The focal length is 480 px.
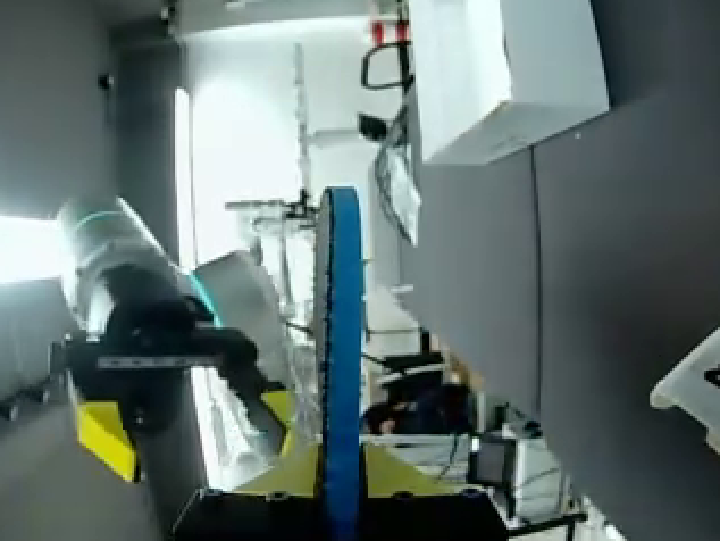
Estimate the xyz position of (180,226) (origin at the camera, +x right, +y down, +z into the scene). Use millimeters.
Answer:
(-1810, -452, 4619)

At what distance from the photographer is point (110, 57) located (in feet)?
14.191

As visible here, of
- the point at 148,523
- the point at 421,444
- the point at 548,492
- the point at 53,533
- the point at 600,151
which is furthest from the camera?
the point at 148,523

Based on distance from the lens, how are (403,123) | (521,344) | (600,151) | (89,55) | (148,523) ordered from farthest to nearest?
(148,523)
(89,55)
(403,123)
(521,344)
(600,151)

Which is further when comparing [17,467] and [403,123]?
[17,467]

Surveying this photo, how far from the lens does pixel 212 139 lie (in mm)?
4620

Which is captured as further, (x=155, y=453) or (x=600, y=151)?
(x=155, y=453)

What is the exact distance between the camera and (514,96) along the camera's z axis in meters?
0.362

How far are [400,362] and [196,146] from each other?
9.767 ft

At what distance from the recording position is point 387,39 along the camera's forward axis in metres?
4.638

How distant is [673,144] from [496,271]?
1.486 feet

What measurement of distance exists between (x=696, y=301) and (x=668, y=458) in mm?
130

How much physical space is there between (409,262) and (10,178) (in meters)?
3.086

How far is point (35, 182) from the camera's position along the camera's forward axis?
3164mm

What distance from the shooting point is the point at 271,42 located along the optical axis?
457.3cm

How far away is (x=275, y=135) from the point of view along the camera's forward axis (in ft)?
15.152

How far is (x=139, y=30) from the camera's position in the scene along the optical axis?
175.67 inches

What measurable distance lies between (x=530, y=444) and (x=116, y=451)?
184.4 centimetres

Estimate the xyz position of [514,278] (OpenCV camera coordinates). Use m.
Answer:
(0.218, 0.011, 0.658)

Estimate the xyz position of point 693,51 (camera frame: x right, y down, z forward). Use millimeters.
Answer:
(231, -150, 246)

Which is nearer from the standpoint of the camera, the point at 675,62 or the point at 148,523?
the point at 675,62

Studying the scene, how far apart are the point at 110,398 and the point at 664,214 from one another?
15.30 inches

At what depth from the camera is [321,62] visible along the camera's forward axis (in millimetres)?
4620
